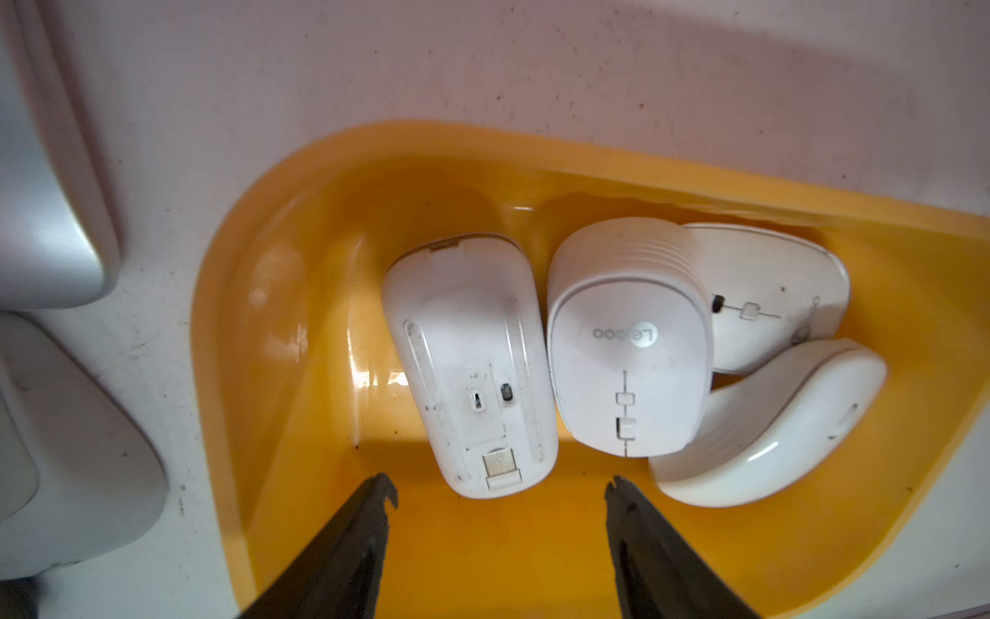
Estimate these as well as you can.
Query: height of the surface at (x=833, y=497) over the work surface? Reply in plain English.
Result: It's 5 centimeters up.
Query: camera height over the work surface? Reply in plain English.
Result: The camera is at 14 centimeters.
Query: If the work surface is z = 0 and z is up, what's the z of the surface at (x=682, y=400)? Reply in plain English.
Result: Its height is 4 centimeters.
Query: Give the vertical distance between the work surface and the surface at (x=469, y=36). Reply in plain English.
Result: It's 0 centimeters up.
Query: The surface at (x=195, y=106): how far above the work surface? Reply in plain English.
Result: Its height is 0 centimeters.
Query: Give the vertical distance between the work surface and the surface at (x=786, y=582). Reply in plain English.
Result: It's 6 centimeters up.
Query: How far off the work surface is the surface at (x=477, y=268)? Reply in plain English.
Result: Its height is 3 centimeters.
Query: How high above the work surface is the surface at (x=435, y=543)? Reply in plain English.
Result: It's 3 centimeters up.
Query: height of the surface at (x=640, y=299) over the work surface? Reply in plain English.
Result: It's 4 centimeters up.
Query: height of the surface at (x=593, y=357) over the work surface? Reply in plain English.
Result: Its height is 3 centimeters.
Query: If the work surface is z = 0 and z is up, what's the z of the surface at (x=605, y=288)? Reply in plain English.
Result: Its height is 3 centimeters.
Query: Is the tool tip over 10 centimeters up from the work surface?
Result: no
